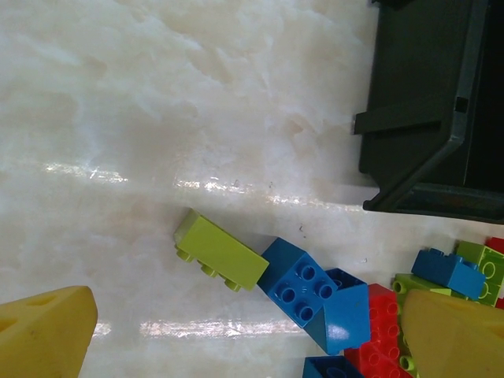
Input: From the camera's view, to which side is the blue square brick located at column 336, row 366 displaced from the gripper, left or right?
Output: right
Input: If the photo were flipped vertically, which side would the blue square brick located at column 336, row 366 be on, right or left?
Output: right
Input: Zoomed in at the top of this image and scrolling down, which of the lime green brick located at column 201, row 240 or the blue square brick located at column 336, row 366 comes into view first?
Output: the lime green brick
